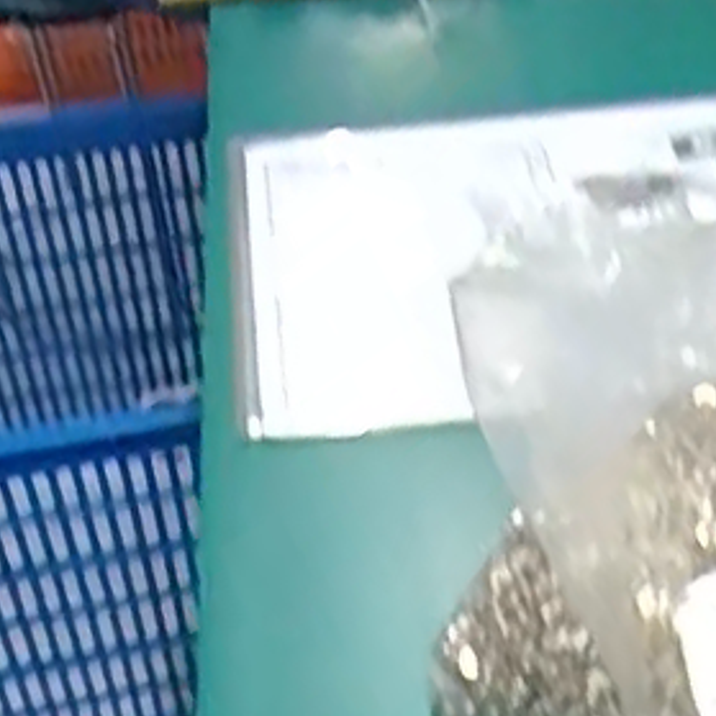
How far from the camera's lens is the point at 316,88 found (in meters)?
0.830

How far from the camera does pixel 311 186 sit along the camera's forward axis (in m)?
0.686

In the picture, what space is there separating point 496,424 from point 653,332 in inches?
2.31

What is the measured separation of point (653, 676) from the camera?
1.260 feet

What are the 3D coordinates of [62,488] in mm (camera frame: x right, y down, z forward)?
(-220, 98, 1088)

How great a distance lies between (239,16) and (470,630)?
0.492m

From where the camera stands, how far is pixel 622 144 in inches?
27.16

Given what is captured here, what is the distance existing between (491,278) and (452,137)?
14.24 inches

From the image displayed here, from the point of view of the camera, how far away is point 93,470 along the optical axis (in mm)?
1083

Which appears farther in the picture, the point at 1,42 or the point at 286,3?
the point at 1,42

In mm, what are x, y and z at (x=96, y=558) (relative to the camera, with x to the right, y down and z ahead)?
(-207, 159, 1151)

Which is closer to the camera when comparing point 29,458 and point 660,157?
point 660,157

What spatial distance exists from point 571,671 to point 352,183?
1.136 feet

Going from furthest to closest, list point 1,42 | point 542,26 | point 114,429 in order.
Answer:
point 1,42
point 114,429
point 542,26

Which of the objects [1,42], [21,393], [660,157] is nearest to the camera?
[660,157]

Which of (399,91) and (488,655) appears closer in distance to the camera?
(488,655)

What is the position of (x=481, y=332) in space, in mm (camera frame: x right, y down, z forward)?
(30, -6, 353)

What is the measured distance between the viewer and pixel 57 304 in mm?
1537

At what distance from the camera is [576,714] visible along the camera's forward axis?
396 millimetres

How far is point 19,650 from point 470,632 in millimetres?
852

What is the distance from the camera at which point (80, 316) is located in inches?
61.31

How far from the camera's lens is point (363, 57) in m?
0.828

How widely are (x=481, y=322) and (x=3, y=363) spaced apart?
1.297 meters
